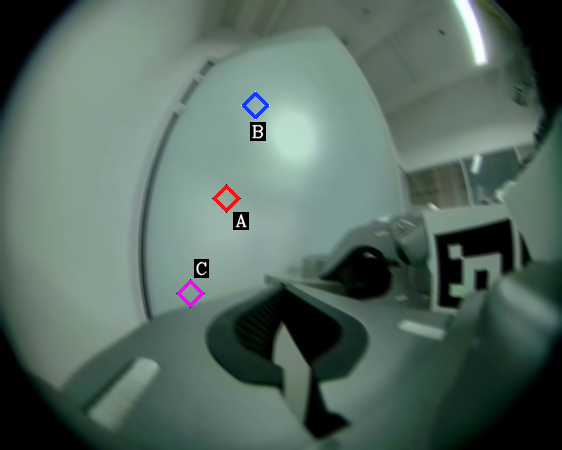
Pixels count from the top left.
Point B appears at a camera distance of 19.0 inches.
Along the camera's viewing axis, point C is 17.1 inches out.
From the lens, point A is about 18.1 inches away.
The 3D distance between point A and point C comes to 16.0 inches.
